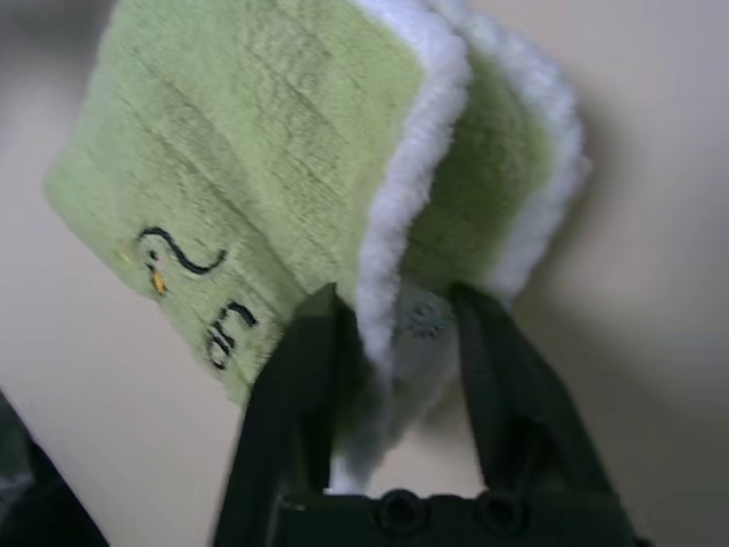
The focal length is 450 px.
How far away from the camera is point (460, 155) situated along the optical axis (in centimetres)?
12.0

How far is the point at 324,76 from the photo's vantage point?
0.123 m

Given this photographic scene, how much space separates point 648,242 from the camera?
0.147 metres

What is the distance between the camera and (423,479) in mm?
182

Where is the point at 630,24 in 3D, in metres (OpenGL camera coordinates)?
(0.089, 0.082, -0.146)

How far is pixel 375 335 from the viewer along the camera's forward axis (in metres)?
0.109

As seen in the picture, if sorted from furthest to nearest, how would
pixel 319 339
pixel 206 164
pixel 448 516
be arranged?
pixel 206 164, pixel 319 339, pixel 448 516

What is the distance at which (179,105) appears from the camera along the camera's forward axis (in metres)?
0.142

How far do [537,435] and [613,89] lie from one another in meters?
0.126

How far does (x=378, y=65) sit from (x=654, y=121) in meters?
0.096

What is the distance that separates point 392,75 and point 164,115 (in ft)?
0.251

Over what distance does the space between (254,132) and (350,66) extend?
0.034 meters

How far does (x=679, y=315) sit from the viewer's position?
14.4 centimetres

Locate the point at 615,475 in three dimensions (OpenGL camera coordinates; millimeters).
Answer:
(88, -69, -152)

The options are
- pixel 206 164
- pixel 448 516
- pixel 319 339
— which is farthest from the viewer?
pixel 206 164

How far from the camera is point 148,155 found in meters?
0.145

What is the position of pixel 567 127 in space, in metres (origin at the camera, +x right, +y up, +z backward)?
(0.055, 0.038, -0.116)

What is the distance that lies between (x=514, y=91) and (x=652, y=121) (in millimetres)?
61

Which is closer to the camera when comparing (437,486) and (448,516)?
(448,516)

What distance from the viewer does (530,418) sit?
80 millimetres

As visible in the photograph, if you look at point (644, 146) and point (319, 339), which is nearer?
point (319, 339)

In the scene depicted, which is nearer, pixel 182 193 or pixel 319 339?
pixel 319 339
